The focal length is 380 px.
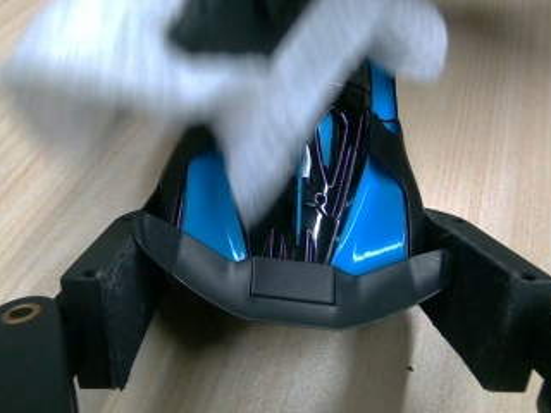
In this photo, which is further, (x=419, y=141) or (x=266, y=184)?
(x=419, y=141)

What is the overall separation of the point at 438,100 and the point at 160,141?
0.358 ft

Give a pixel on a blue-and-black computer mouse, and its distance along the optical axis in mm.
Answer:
[357,214], 80 mm

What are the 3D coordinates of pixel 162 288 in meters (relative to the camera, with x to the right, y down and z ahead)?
(-0.030, 0.022, 0.097)

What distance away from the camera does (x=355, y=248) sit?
7.6 centimetres

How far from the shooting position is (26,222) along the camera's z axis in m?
0.109

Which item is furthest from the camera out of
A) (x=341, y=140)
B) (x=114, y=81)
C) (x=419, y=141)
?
(x=419, y=141)

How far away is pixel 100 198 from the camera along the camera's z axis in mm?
116

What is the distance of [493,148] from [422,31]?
61 millimetres

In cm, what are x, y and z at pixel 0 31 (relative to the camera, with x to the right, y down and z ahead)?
(-11.3, -7.2, 14.6)

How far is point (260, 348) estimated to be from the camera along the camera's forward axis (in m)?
0.100

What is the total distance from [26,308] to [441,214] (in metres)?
0.087

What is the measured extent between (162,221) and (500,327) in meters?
0.065

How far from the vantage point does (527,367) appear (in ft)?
0.224

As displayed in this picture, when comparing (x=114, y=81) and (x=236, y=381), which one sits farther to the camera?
(x=236, y=381)

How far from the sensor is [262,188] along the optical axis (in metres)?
0.076

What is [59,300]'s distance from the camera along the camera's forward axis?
6.3 centimetres

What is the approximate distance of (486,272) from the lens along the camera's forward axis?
7.0cm
